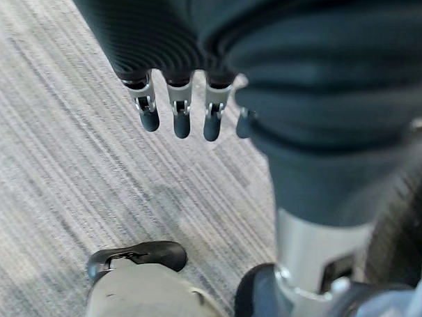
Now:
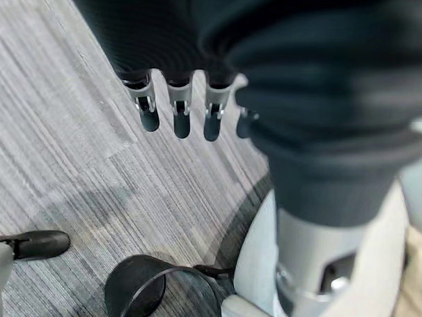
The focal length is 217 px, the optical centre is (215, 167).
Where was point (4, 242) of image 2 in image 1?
[123, 256]
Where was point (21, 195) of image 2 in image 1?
[133, 200]
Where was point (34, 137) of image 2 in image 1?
[138, 133]
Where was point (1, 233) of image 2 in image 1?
[117, 247]
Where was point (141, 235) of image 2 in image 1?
[263, 242]
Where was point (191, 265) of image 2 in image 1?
hidden
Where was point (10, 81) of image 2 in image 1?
[107, 73]
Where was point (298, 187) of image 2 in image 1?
on the gripper
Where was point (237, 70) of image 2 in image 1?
on the gripper
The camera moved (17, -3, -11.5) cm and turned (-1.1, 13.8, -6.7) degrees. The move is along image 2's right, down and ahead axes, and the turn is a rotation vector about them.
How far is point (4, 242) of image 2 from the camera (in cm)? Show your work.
Same point in image 1: (123, 256)
Lens distortion: small
With the camera's turn undone = (123, 256) rotated by (1.1, -13.8, 6.7) degrees = (42, 248)
Parallax in x = 42 - 4 = 38 px
Pixels from centre = 42 - 215 = -173 px
Depth = (focal length * move right - pixels from centre * move ahead) / parallax = (217 * 17 - (-173) * (-11.5)) / 38 = (3689 - 1989.5) / 38 = 1699.5 / 38 = 44.7 cm
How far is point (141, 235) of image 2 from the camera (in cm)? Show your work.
Same point in image 1: (263, 242)
Lens distortion: small
With the camera's turn undone = (263, 242) rotated by (1.1, -13.8, 6.7) degrees = (201, 238)
Parallax in x = 201 - 141 = 60 px
Pixels from centre = 201 - 215 = -14 px
Depth = (focal length * move right - pixels from centre * move ahead) / parallax = (217 * 17 - (-14) * (-11.5)) / 60 = (3689 - 161) / 60 = 3528 / 60 = 58.8 cm
